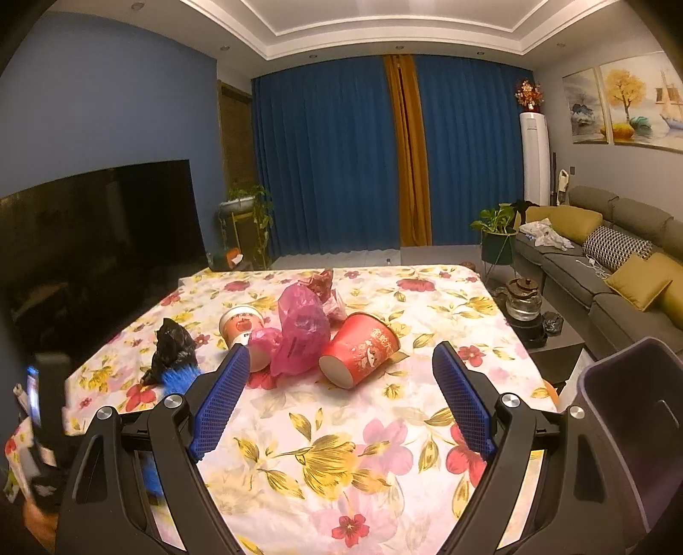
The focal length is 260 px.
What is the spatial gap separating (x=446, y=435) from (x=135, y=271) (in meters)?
1.51

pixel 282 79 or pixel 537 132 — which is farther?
pixel 282 79

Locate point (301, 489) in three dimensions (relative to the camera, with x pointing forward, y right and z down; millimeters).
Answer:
(175, -34, 183)

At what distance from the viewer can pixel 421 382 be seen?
285 millimetres

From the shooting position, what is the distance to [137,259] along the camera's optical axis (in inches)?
44.01

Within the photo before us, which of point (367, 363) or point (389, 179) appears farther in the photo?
point (389, 179)

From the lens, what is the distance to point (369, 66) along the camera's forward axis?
7.663 feet

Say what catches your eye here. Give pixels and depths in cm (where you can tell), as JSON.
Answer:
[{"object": "grey bin", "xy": [636, 431]}, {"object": "red paper cup", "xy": [361, 348], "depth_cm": 28.9}]

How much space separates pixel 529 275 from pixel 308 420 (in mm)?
2226

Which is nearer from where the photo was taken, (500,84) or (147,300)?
(147,300)

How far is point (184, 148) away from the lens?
1586mm

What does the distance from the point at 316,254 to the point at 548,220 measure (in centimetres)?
265.0

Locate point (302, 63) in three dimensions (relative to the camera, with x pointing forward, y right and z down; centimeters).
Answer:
(232.4, -44.5, -255.5)

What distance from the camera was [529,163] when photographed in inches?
89.05

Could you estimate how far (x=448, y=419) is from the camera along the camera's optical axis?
0.749 ft

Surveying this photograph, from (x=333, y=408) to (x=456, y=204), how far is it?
10.023ft

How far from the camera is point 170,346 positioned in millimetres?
296

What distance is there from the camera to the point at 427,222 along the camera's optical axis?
293.2 centimetres
